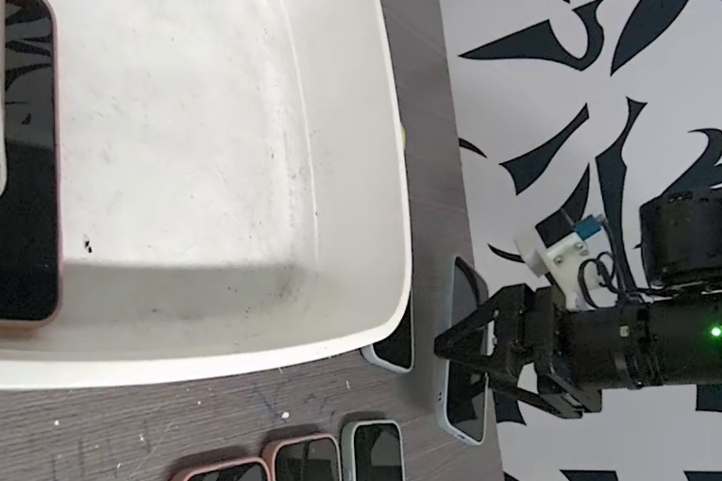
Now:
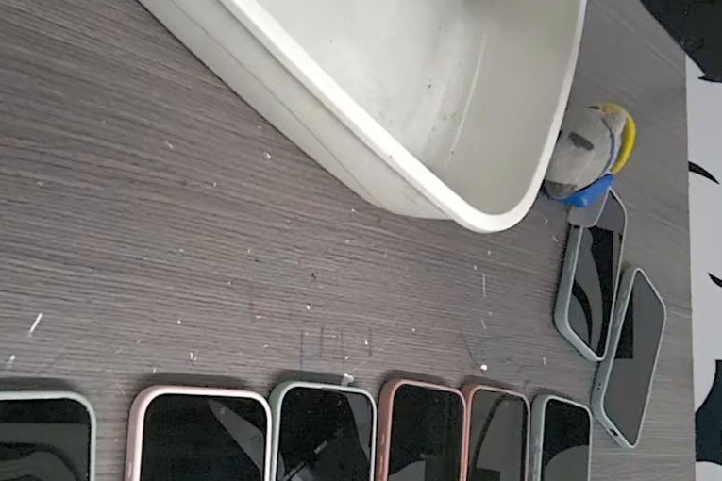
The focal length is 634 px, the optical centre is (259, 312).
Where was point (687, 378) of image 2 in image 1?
hidden
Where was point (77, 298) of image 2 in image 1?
out of view
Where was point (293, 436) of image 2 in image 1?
out of view
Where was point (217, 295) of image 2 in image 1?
out of view
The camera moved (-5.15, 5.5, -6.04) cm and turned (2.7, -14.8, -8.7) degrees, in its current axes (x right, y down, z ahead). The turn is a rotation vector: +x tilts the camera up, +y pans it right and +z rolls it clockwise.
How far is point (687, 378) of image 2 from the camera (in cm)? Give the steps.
Match in image 1: hidden, so can't triangulate
Estimated depth: about 66.2 cm
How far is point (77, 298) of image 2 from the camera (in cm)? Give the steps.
Match in image 1: out of view, so can't triangulate
Estimated depth: about 28.4 cm
